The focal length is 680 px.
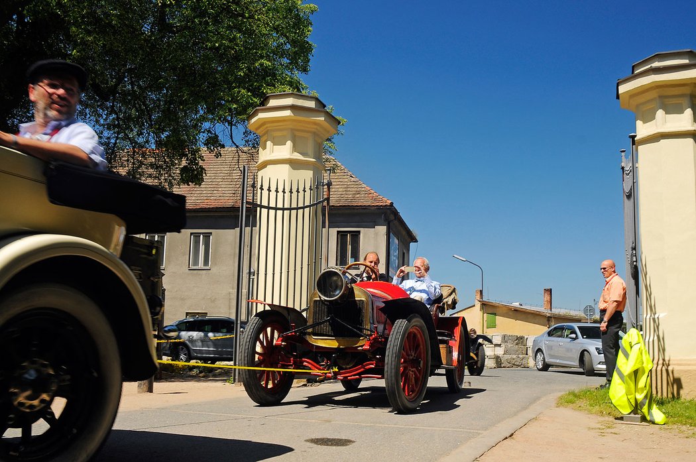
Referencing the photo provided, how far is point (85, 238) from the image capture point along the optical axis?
11.0 ft

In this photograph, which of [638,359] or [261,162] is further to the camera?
[261,162]

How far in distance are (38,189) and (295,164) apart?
26.7ft

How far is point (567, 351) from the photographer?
65.6 ft

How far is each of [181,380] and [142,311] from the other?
36.6ft

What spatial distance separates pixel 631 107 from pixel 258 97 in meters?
9.27

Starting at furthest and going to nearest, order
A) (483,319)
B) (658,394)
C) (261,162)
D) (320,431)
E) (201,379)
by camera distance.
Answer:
(483,319), (201,379), (261,162), (658,394), (320,431)

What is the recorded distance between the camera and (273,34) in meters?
17.7

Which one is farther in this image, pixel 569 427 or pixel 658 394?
pixel 658 394

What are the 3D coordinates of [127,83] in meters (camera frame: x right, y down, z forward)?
(-5.29, -3.53, 16.30)

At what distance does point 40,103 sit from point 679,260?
7436mm

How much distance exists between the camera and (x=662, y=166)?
28.0 ft

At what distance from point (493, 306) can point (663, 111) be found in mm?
45484

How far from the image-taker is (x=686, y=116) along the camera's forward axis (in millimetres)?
8516

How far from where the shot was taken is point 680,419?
6883 mm

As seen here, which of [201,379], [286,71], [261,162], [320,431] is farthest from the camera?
[286,71]

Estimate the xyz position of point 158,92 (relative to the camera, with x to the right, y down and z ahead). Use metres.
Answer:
(-4.50, -3.28, 16.08)

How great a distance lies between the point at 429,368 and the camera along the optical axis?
7992mm

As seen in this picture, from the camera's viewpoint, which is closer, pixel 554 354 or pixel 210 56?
pixel 210 56

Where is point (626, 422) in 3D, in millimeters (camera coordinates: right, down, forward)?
(2809, 1935, 6859)

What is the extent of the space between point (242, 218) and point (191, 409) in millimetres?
3630

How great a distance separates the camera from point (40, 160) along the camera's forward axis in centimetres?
322

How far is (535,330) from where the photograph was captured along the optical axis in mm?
52062
